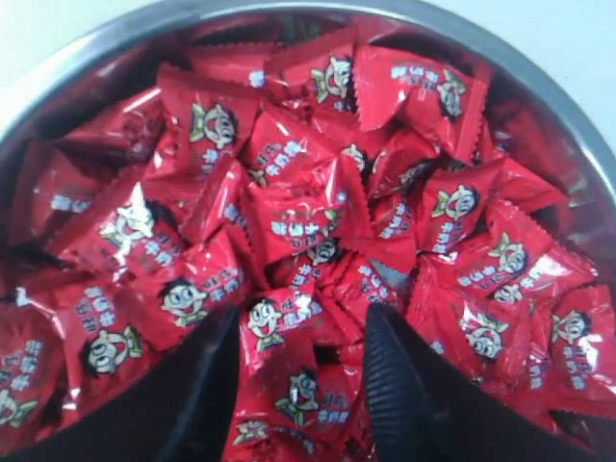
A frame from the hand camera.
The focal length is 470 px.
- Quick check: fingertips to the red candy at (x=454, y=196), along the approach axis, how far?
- 46mm.
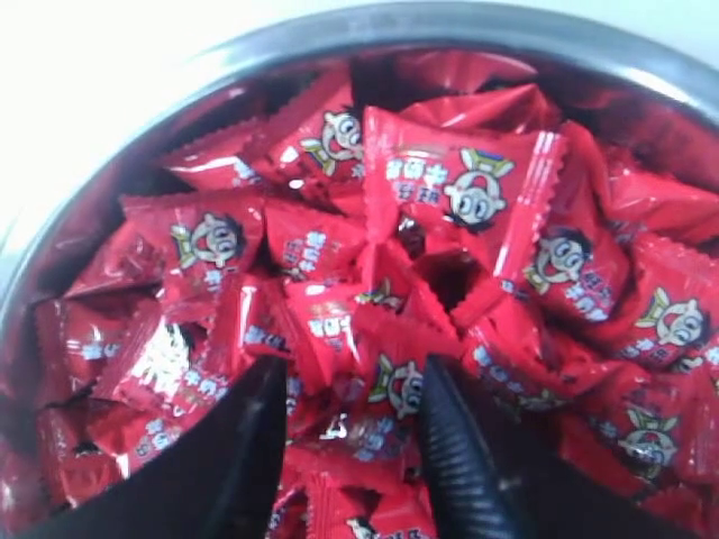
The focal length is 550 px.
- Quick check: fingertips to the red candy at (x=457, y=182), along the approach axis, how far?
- 6mm.
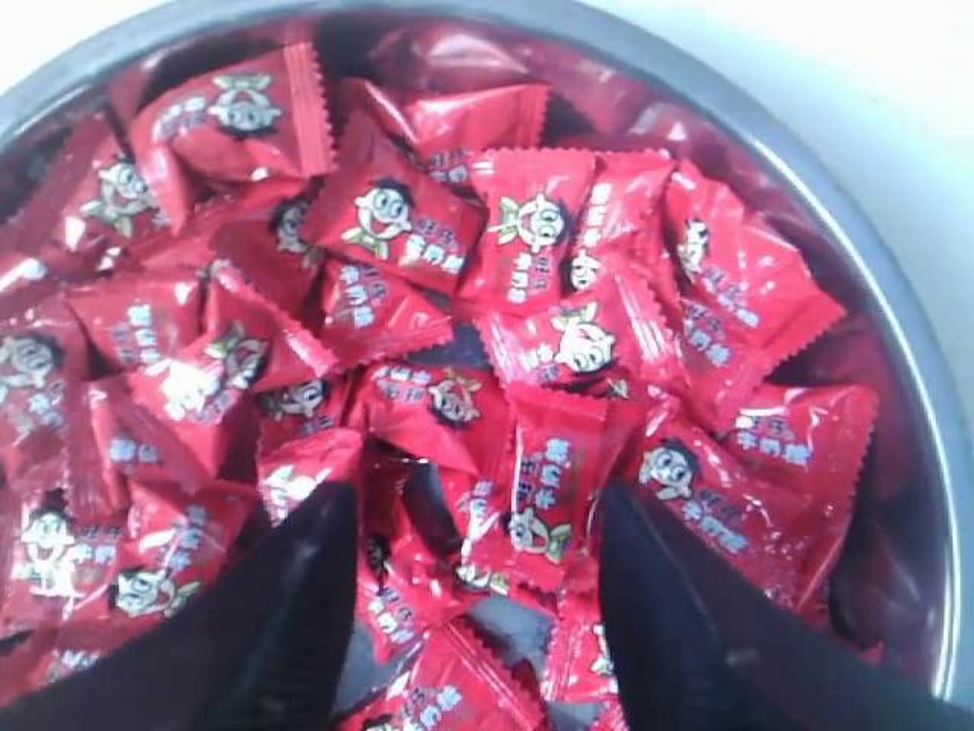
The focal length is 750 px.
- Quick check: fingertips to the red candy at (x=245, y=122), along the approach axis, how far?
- 48mm.
